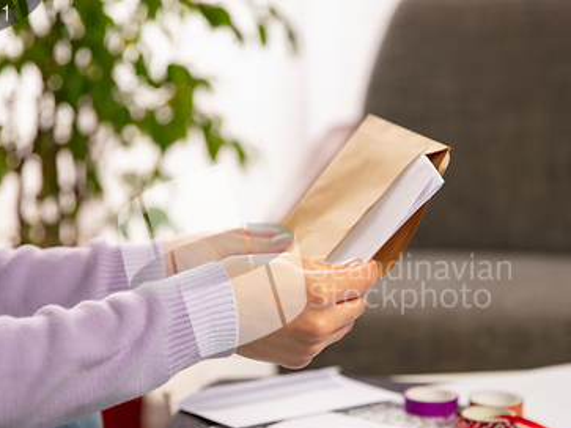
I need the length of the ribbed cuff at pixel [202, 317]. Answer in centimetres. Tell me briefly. 8.2 cm.
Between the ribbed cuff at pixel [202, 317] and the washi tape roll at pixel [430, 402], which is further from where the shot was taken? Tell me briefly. The more distant is the washi tape roll.
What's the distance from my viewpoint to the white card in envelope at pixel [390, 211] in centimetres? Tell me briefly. Roughly 88.5 cm from the viewpoint.
